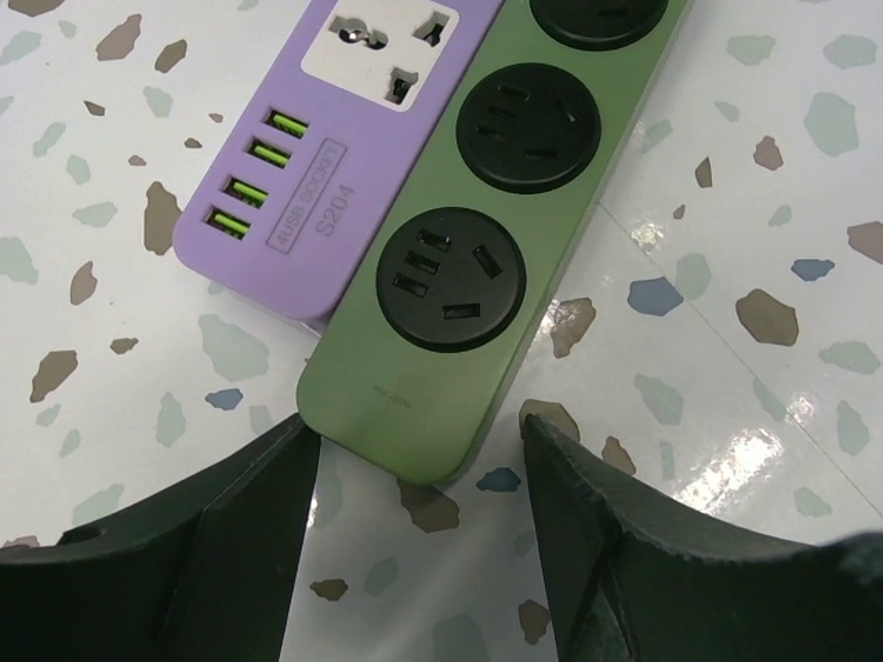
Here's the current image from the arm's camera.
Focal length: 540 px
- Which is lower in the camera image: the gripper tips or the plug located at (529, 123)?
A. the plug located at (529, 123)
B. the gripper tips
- B. the gripper tips
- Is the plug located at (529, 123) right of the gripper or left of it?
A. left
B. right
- B. right
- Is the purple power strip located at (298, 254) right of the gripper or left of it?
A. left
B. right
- A. left
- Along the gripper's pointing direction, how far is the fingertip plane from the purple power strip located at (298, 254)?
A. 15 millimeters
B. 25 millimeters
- B. 25 millimeters
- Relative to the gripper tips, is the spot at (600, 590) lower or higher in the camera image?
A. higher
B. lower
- B. lower
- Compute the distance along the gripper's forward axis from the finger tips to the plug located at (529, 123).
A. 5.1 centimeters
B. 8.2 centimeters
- A. 5.1 centimeters
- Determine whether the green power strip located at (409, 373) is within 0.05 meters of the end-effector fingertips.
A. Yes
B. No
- A. Yes
